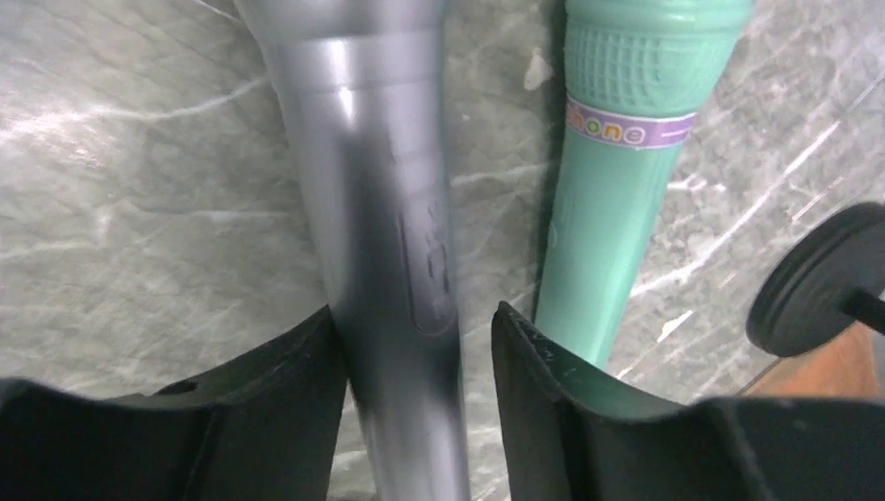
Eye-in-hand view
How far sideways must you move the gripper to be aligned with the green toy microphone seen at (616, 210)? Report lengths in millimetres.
60 millimetres right, roughly.
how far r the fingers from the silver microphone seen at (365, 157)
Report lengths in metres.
approx 0.067 metres
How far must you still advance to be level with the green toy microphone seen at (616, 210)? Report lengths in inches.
Around 0.7 inches forward.
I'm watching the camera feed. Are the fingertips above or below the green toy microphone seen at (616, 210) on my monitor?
In the image, the fingertips are below the green toy microphone seen at (616, 210).
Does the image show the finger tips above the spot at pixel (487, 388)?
Yes.
